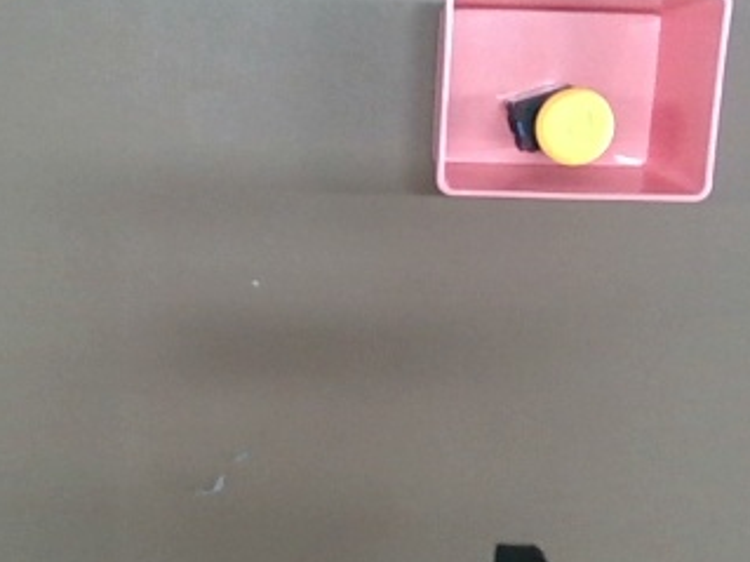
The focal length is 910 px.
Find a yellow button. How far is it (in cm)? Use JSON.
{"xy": [574, 125], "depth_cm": 45.4}
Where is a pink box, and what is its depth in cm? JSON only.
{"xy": [647, 45], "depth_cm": 53.1}
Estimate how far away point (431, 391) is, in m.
0.571
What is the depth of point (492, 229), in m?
0.553
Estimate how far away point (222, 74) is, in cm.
53.5
